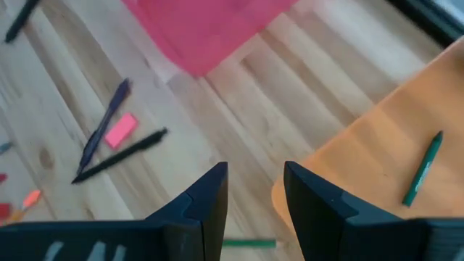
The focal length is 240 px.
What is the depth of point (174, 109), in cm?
30.5
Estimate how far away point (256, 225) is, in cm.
26.7
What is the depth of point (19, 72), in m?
0.352
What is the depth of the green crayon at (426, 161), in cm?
26.0
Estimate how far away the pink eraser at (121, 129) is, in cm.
31.8
